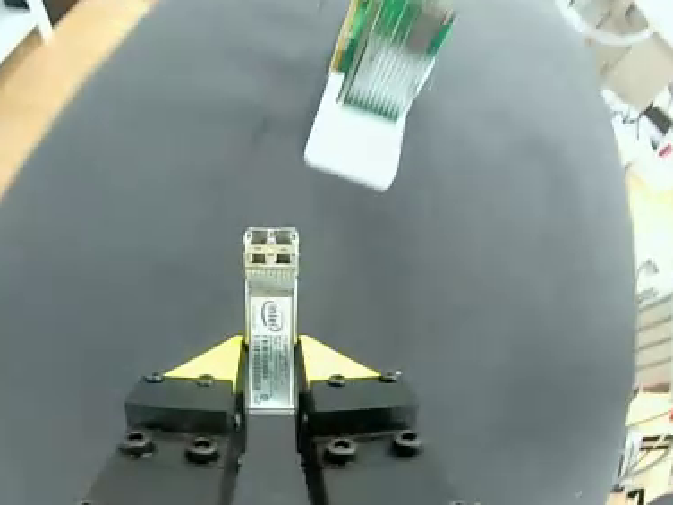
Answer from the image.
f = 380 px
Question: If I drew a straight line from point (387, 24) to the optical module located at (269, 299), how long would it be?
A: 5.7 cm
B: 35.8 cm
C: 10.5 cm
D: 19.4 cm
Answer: D

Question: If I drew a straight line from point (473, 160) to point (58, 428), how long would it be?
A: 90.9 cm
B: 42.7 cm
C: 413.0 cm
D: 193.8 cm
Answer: B

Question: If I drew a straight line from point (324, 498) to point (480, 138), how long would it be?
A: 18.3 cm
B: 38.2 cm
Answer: B

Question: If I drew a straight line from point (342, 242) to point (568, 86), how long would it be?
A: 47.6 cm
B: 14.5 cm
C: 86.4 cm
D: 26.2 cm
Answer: A

